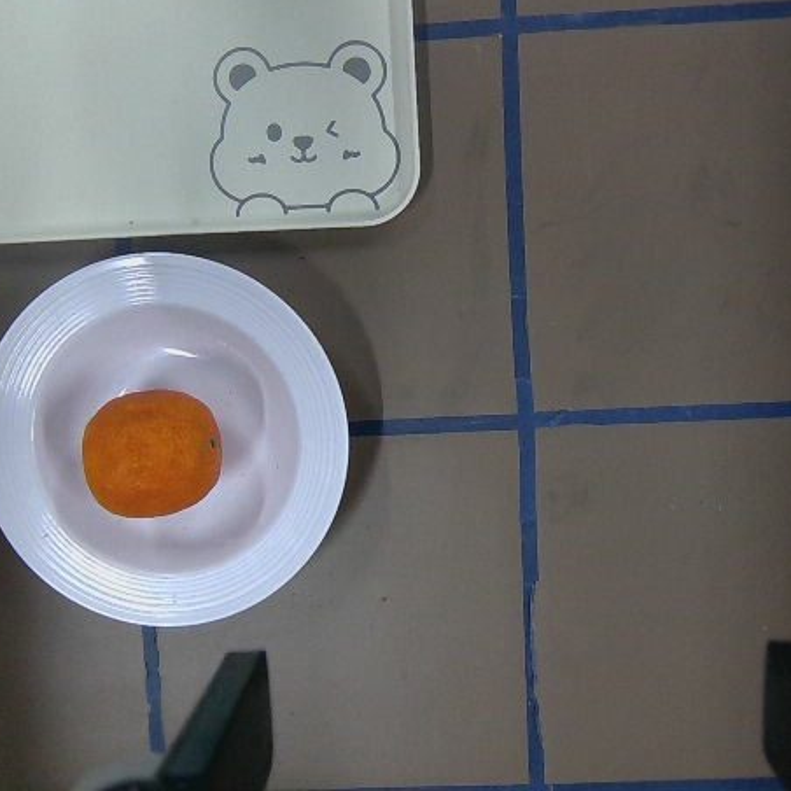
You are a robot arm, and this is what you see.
How far does the orange seen at (151,441) sit to either side of the jaws?
=> Just about 176 mm to the left.
To aim at the white round plate seen at (139,322), where should the TCP go, across and up or down?
=> That's 200 mm to the left and 57 mm up.
How far does the arm still need to advance before the fingertips are even with the white round plate seen at (139,322)?
=> It's 331 mm.
